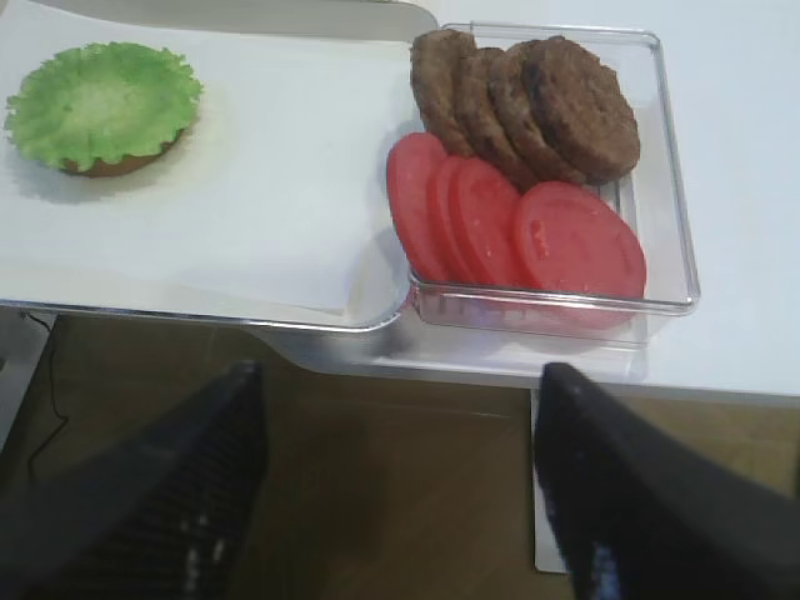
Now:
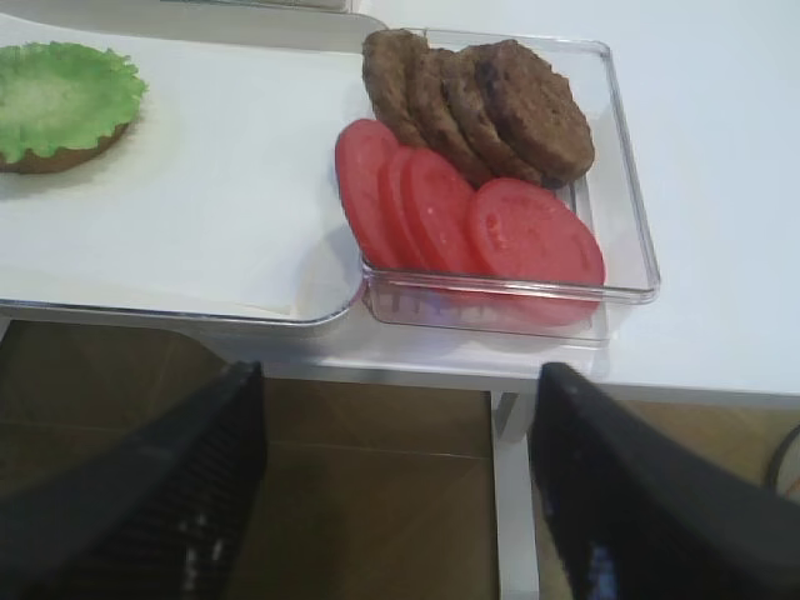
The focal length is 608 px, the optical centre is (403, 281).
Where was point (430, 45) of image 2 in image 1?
[477, 44]
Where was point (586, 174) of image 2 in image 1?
[632, 171]
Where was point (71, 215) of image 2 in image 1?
[139, 218]
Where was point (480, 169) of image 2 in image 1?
[525, 172]
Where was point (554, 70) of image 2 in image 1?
[602, 63]
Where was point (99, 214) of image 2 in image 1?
[164, 216]
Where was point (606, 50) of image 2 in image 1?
[656, 42]
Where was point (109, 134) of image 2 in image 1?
[170, 140]
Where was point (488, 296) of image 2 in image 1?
[529, 305]
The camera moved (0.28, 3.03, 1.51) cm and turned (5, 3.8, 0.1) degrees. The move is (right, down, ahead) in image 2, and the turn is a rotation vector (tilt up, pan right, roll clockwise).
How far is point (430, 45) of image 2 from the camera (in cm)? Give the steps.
In image 1: (477, 44)
Lens distortion: small
Corrected for the turn = (477, 44) rotated by (-5, -3.8, -0.1) degrees = (434, 104)
Disparity in y = 104 - 45 = 59 px
Pixels from centre = 104 - 281 = -177 px
Depth = (focal length * move down - pixels from centre * move ahead) / disparity = (608 * 3.03 - (-177) * 1.51) / 59 = (1842.24 - (-267.27)) / 59 = 2109.51 / 59 = 35.8 cm
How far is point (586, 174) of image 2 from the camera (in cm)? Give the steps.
In image 1: (632, 171)
Lens distortion: small
Corrected for the turn = (632, 171) rotated by (-5, -3.8, -0.1) degrees = (584, 227)
Disparity in y = 227 - 174 = 53 px
Pixels from centre = 227 - 281 = -54 px
Depth = (focal length * move down - pixels from centre * move ahead) / disparity = (608 * 3.03 - (-54) * 1.51) / 53 = (1842.24 - (-81.54)) / 53 = 1923.78 / 53 = 36.3 cm
